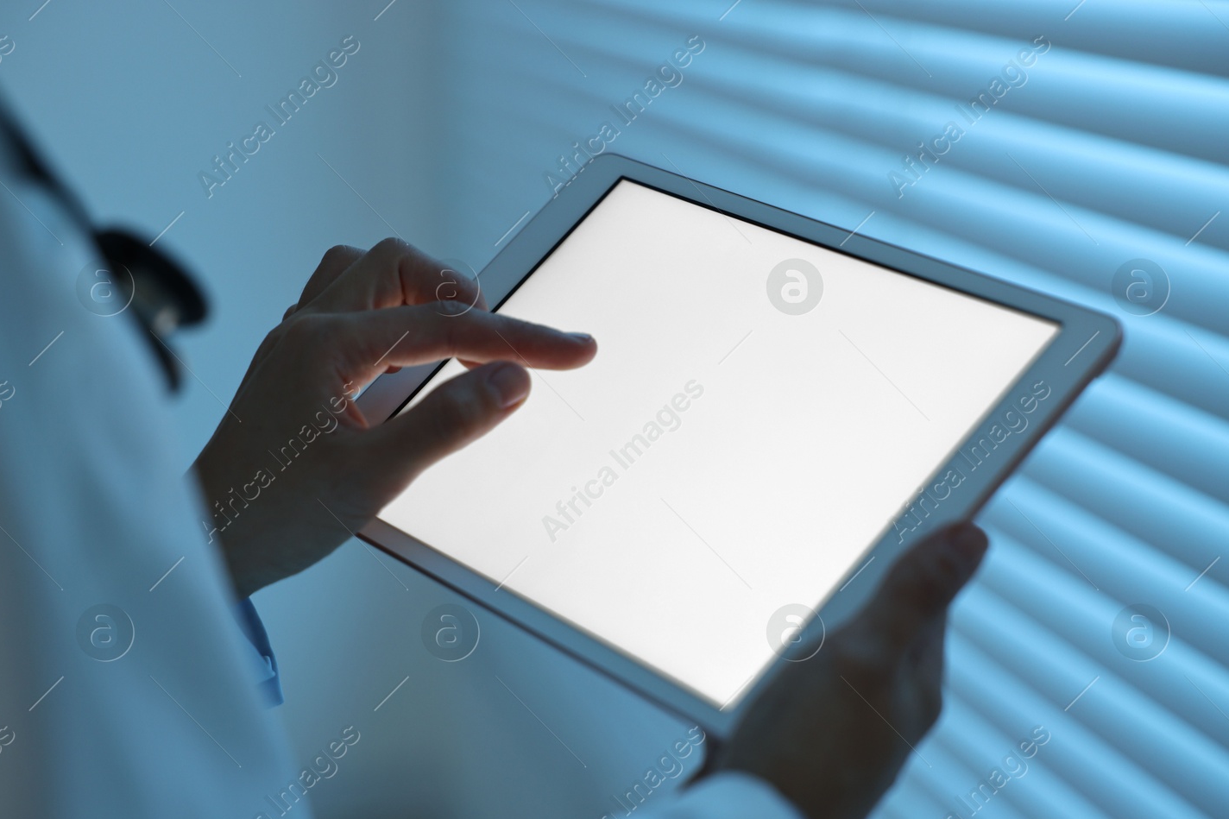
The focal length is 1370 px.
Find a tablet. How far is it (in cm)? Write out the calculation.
Location: (726, 431)
Edges: (372, 541), (1101, 315)
Size in pixels = sqrt((1101 - 372)^2 + (541 - 315)^2) = 763 px
Actual size ≈ 25.0 cm
Distance = focal length * actual size / size in pixels = 1370 * 25.0 / 763 = 44.9 cm
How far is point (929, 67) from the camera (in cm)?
58.7
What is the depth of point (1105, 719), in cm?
56.5
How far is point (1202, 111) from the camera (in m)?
0.49
